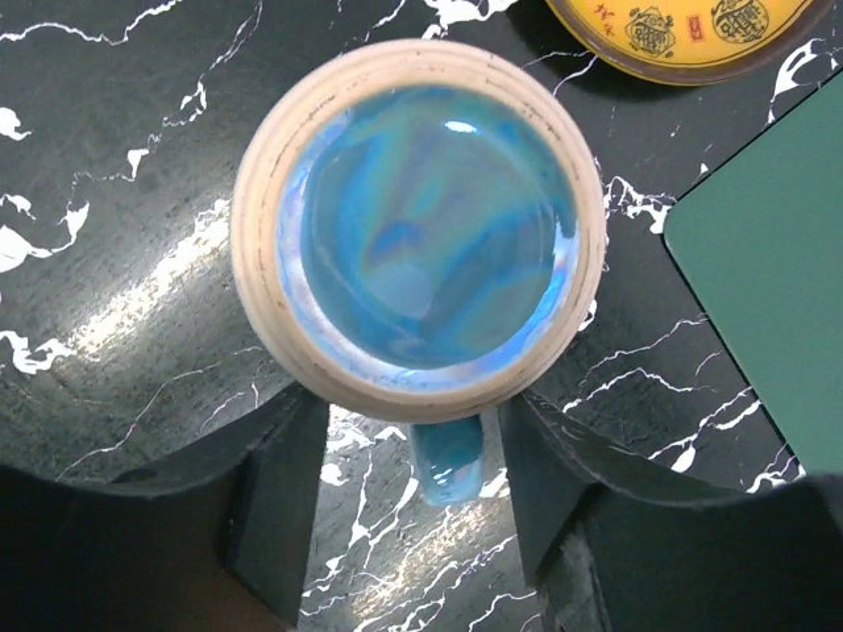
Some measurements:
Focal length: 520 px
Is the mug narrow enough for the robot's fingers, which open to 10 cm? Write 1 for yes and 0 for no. 1
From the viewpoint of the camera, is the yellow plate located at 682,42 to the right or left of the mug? Right
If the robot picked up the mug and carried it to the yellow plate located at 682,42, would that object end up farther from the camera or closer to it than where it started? Farther
